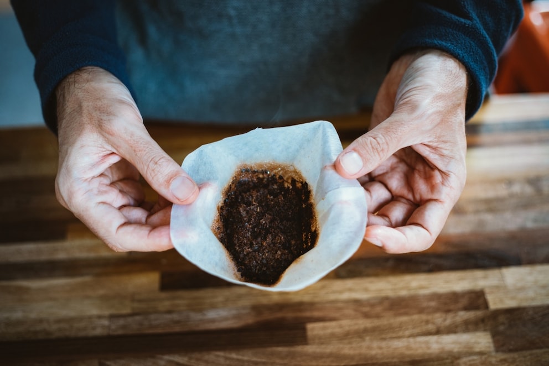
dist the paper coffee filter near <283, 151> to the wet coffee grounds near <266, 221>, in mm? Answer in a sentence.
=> I get 51 millimetres.
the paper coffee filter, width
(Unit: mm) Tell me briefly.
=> About 124 millimetres across.
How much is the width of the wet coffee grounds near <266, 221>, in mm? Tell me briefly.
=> 67 millimetres or so.
